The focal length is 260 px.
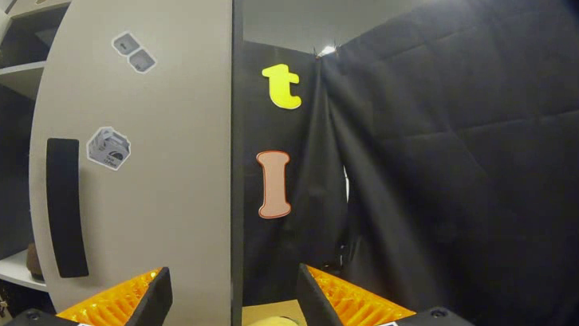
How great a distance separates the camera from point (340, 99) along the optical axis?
1.240 metres

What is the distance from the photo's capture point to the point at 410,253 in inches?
32.08

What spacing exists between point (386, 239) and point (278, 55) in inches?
44.73

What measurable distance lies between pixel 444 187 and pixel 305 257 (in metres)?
0.724

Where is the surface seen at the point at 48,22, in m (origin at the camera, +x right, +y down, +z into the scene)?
(-0.516, -0.381, 0.289)

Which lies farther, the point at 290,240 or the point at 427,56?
the point at 290,240

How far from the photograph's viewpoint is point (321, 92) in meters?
1.343

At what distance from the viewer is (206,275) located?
0.313 metres

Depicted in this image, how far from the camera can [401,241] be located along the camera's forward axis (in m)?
0.860

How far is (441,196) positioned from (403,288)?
40.6cm

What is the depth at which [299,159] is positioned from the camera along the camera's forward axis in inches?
48.17

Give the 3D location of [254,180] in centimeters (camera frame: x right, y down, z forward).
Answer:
(-15.0, 8.5, 107.9)

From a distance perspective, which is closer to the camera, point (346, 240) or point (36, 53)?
point (36, 53)

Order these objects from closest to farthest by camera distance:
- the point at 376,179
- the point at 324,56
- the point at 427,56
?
the point at 427,56, the point at 376,179, the point at 324,56

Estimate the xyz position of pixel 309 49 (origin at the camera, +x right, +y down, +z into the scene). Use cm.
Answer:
(14.6, -75.5, 137.3)

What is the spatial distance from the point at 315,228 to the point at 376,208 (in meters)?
0.320

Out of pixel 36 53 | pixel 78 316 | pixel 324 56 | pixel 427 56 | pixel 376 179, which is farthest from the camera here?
pixel 324 56

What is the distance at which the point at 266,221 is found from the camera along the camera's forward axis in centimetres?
109.5

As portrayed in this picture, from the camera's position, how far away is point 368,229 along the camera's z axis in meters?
1.046

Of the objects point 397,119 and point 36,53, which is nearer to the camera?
point 36,53

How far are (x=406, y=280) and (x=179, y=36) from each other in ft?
3.417

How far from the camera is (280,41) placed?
1.284 meters

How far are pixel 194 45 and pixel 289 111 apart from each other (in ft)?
3.075
